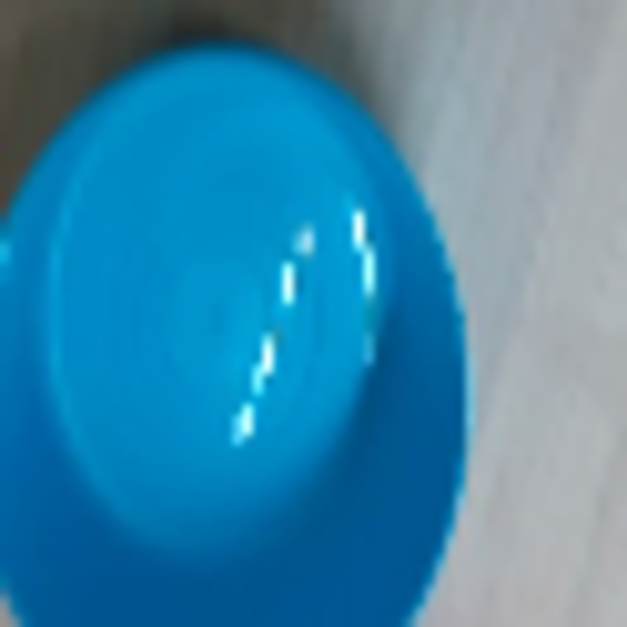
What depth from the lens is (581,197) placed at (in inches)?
12.72

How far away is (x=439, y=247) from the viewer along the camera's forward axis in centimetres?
29.1

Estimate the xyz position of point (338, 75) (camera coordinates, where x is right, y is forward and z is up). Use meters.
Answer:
(0.006, 0.309, 0.044)

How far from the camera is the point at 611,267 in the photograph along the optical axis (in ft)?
1.080

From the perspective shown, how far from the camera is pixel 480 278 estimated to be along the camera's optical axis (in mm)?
327

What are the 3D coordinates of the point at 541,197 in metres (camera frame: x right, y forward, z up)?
(0.058, 0.322, 0.022)

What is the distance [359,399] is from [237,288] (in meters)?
0.038

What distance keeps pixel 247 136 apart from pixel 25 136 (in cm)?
5.6

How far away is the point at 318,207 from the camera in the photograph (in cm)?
31.7

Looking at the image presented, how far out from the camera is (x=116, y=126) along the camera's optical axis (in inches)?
12.05

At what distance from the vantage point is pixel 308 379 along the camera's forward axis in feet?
1.079

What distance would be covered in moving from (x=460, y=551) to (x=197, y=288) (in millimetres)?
92

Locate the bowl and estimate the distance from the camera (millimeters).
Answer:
[227,460], 332 millimeters

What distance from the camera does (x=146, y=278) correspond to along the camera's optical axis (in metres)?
0.318

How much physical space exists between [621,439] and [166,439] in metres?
0.121
